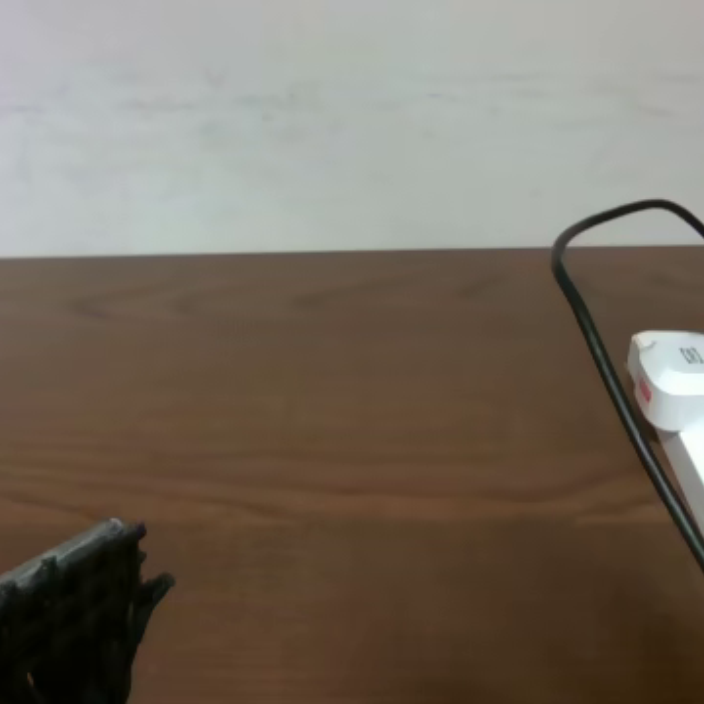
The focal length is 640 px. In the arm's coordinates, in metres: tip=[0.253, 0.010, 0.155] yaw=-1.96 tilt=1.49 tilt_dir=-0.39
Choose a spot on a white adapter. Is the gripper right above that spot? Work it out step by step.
White adapter: pixel (699, 372)
Going straight down, the gripper lands: below the image
Gap right in the image ≈ 0.130 m
Gap up in the image ≈ 0.222 m
Image right, in the arm's axes = (cos(yaw), sin(yaw)) = (cos(-1.96), sin(-1.96)) = (-0.379, -0.925)
Image up, in the arm's axes = (-sin(yaw), cos(yaw)) = (0.925, -0.379)
Move = gap right × image right + gap up × image up = 0.130 × (-0.379, -0.925) + 0.222 × (0.925, -0.379) = (0.156, -0.204) m
Target = tip + move = (0.253, 0.010) + (0.156, -0.204) = (0.409, -0.194) m
Length of the move = √(0.156² + (-0.204)²) = 0.257 m
Lined up (within 0.02 m)? 0.257 ≥ 0.02, so no
